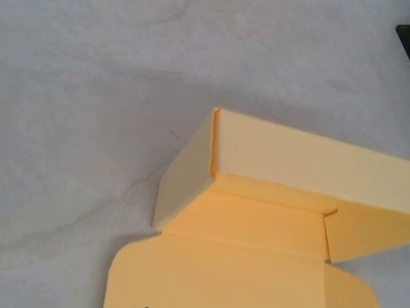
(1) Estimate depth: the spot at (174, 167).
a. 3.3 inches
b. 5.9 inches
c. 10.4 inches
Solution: c
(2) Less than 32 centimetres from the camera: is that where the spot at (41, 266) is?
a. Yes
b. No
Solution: a
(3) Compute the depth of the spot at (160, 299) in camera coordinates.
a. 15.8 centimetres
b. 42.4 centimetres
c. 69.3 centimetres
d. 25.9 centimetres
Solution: d
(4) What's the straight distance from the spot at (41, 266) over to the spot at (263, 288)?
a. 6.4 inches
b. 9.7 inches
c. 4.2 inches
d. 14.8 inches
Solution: a
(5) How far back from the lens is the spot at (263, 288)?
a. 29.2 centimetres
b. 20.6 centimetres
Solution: a
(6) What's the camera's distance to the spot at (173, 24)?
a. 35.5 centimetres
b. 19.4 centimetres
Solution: a
